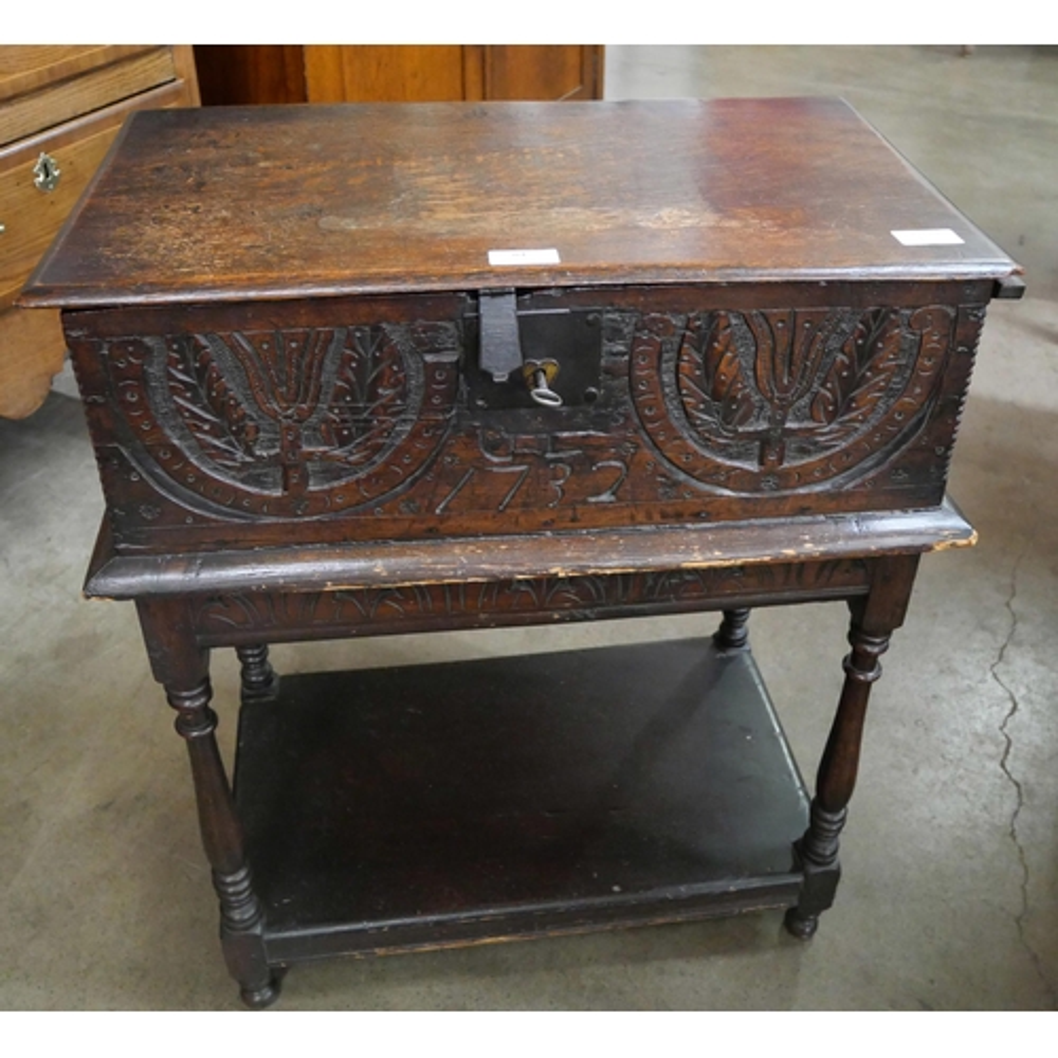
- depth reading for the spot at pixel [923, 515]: 1.39 meters
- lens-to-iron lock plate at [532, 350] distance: 1.28 meters
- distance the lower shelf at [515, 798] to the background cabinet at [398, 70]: 1.23 meters
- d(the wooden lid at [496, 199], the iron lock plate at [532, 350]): 0.16 meters
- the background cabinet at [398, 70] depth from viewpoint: 2.53 meters
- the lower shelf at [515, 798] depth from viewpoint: 1.73 meters
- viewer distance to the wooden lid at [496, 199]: 1.38 meters
